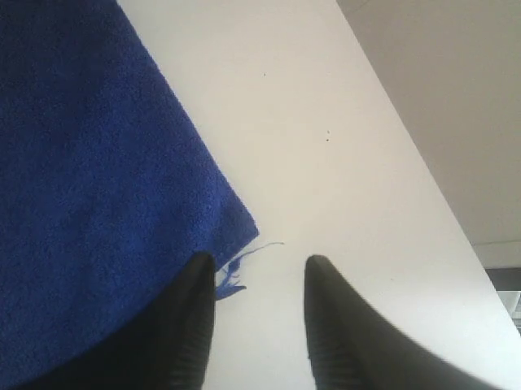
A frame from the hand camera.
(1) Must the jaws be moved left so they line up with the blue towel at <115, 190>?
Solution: Yes
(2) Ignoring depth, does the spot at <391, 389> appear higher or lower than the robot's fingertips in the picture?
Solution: Lower
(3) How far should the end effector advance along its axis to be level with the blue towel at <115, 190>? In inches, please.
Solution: 2.7in
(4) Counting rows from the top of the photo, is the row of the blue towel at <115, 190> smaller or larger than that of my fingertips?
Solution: Smaller
